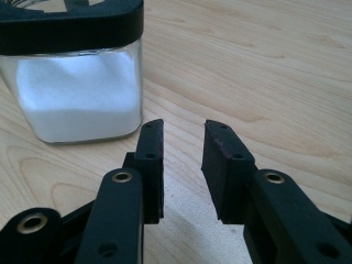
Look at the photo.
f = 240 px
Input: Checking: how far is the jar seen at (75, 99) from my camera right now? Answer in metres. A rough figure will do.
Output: 0.13
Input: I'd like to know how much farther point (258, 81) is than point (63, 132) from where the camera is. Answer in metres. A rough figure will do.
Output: 0.07
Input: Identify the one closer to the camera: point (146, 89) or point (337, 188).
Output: point (337, 188)
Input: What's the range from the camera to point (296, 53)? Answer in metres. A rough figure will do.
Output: 0.25
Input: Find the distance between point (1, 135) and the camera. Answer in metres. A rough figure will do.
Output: 0.15
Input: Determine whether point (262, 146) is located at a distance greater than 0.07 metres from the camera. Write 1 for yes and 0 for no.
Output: 1
